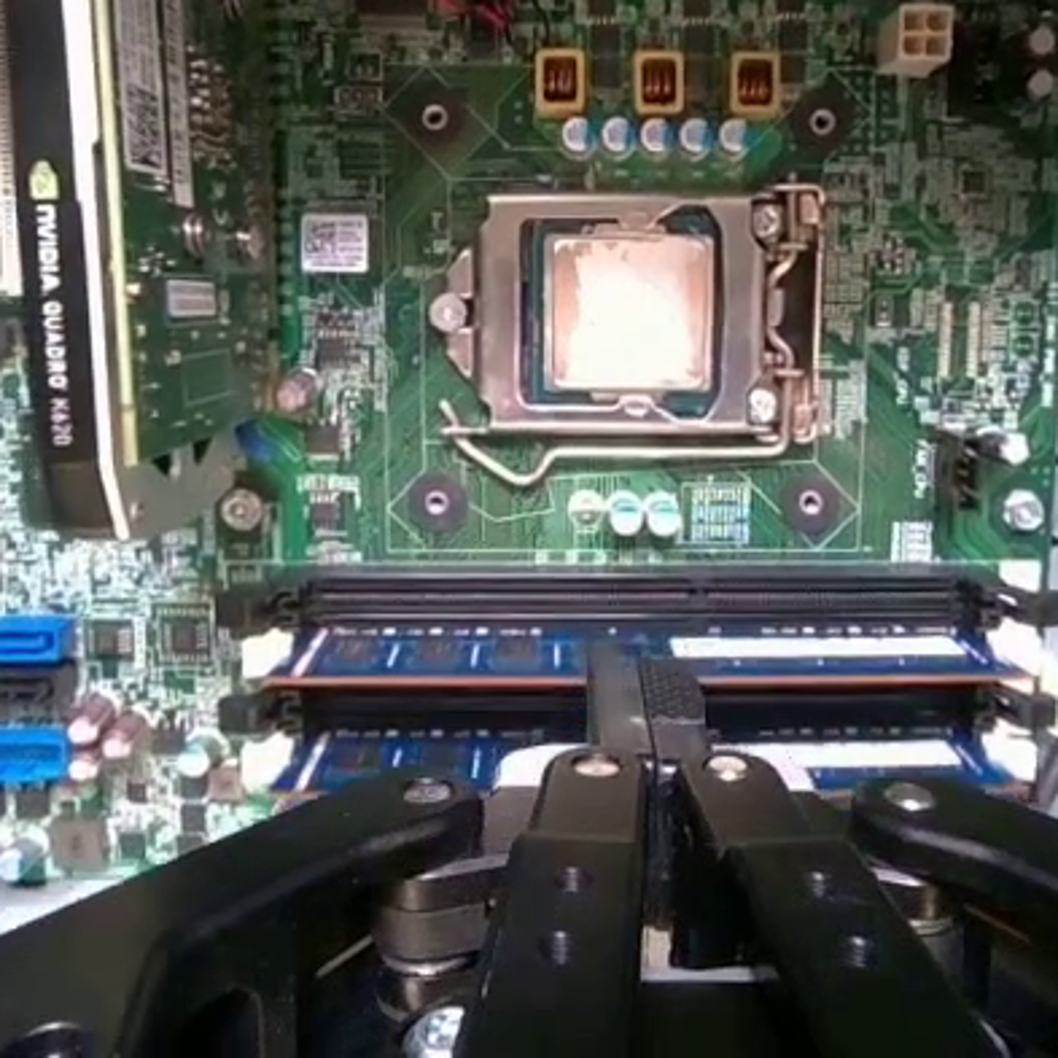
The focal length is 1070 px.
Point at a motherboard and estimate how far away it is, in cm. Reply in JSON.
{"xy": [432, 168], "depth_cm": 20.7}
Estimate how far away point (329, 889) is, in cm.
9.8
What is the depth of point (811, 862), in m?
0.094
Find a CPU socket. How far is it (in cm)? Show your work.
Location: (598, 316)
Endpoints: (434, 326), (817, 319)
Size in pixels = √((817 - 434)² + (326 - 319)²) = 383 px
Physical size ≈ 7.5 cm
Depth = focal length × physical size / size in pixels = 1070 × 7.5 / 383 = 21.0 cm
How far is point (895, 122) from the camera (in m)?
0.207
